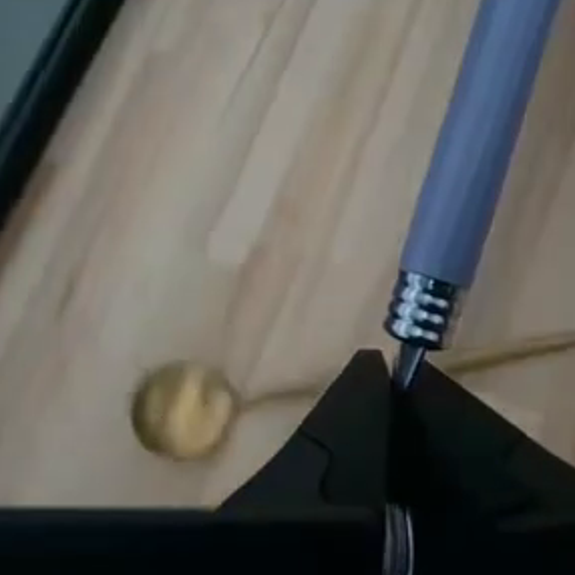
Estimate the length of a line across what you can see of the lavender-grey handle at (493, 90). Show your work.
Actual span: about 1.1 cm
Edge pixels: (457, 79), (528, 101)
Span in the image = sqrt((528 - 457)^2 + (101 - 79)^2) = 74 px
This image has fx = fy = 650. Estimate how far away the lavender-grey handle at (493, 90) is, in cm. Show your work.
Distance from the camera = focal length * actual span / span in the image = 650 * 1.1 / 74 = 9.7 cm
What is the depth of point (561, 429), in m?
0.22
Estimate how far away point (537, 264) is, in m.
0.24
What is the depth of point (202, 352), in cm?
28.1
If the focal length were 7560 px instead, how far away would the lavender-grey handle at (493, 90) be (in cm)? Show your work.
Distance from the camera = focal length * actual span / span in the image = 7560 * 1.1 / 74 = 112.4 cm
